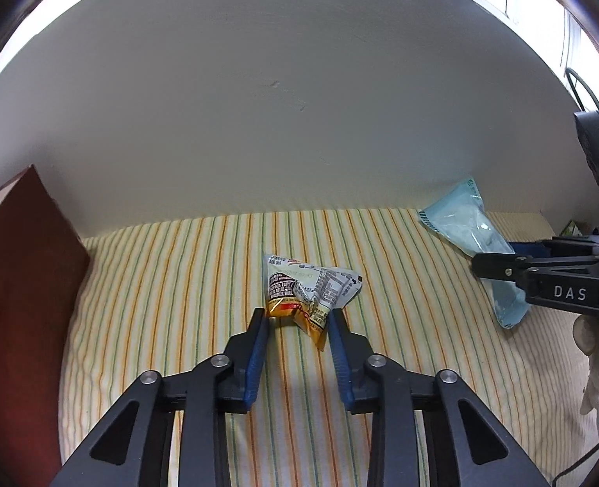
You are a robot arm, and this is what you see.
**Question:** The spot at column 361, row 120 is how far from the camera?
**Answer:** 6.1 inches

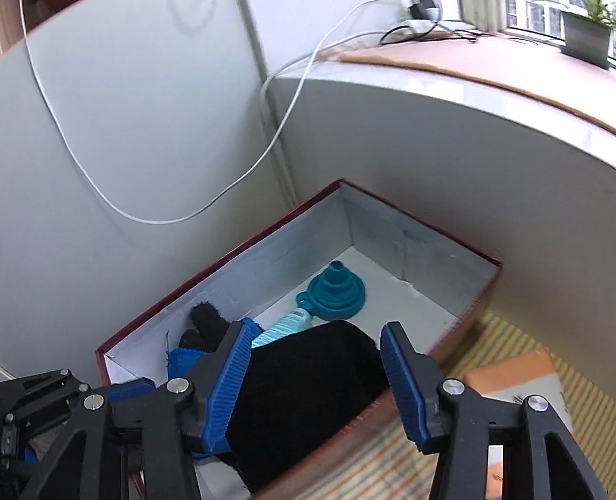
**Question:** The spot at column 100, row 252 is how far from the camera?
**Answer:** 13.0 inches

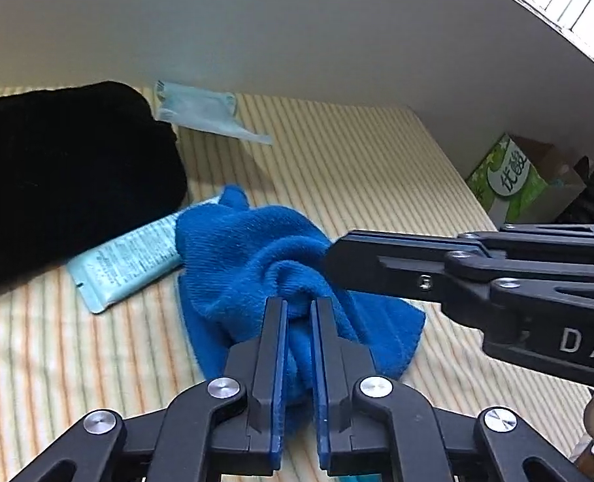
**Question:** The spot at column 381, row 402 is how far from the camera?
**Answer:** 3.0 inches

